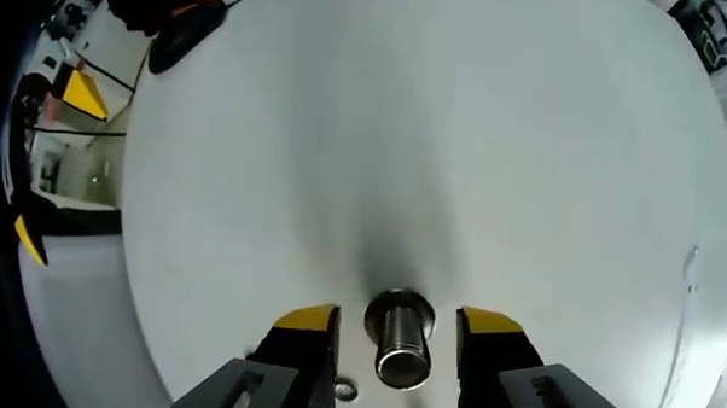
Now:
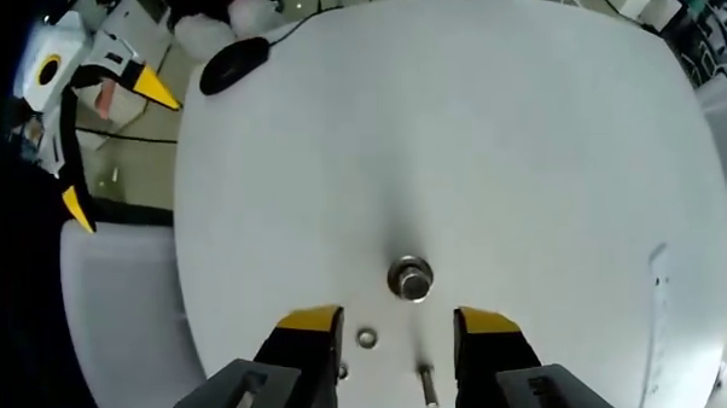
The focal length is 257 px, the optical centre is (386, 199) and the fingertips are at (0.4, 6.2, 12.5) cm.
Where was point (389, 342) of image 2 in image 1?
[373, 395]
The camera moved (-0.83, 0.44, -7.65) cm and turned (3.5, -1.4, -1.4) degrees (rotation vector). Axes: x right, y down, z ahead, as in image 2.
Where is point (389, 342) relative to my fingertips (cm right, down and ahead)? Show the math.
In image 1: (373, 395)
Lens distortion: too large to triangulate
Depth by eye ≈ 20.2 cm
Right of the camera ≈ 0.2 cm
Down from the camera ≈ 12.7 cm
From the fingertips = (right, down, depth) - fingertips = (0.2, 12.7, 20.2) - (0.4, 6.2, 12.5) = (-0.2, 6.5, 7.7) cm
If I closed now, would that point be between the fingertips? no
